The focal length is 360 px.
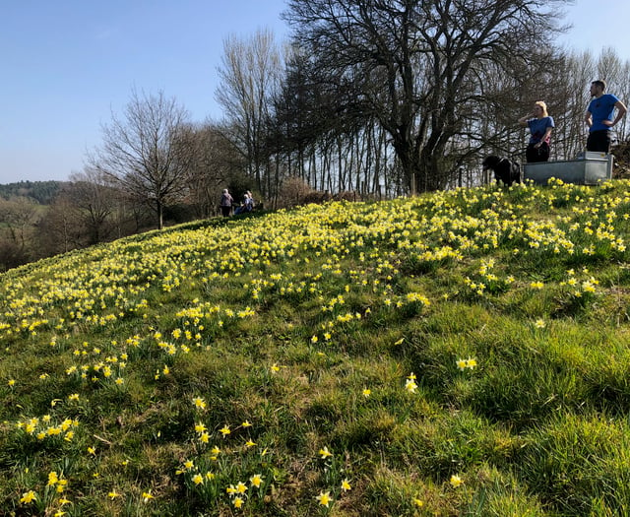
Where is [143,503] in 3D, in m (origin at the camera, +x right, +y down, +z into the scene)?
(-1.04, 1.48, 2.15)

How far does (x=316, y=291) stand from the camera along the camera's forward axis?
15.4ft

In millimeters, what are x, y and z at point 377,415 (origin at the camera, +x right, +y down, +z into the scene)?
(429, 1074, 2438)

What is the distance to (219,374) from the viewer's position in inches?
127

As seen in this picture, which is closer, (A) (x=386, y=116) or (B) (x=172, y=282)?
(B) (x=172, y=282)

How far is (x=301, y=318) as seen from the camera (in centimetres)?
425

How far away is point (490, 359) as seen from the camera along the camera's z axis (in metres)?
2.69

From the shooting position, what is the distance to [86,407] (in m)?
3.12

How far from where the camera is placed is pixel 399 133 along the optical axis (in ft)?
67.2

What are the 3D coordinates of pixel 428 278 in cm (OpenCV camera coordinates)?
(144, 25, 451)

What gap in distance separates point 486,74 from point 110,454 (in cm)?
2253

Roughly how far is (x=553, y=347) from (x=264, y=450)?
2155mm

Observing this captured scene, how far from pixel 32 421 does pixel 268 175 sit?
31073 mm

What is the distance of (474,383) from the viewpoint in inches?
99.3

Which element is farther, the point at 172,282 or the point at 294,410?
the point at 172,282

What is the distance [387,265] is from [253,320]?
1980mm

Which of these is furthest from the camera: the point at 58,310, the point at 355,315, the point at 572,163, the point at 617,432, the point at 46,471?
the point at 572,163

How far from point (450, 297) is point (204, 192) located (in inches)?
1548

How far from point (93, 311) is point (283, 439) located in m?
4.34

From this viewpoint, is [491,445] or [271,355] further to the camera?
[271,355]

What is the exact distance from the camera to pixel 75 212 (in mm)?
46906

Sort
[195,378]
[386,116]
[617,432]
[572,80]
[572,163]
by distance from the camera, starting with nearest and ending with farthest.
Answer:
[617,432] → [195,378] → [572,163] → [386,116] → [572,80]

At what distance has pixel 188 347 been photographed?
12.5 ft
